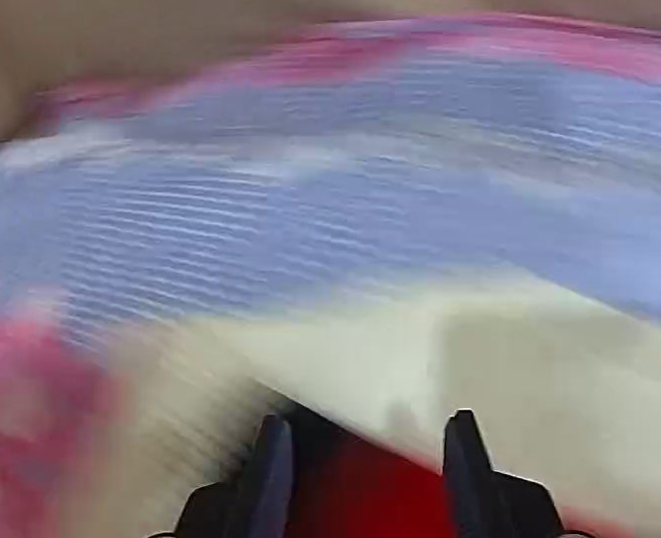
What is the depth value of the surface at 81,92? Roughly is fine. Approximately 44 cm.
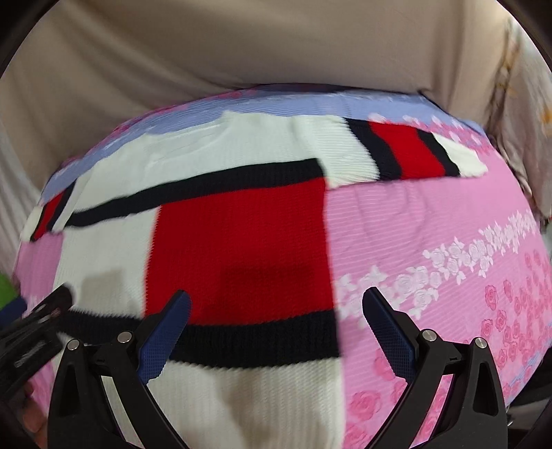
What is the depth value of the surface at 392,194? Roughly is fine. Approximately 27 cm.
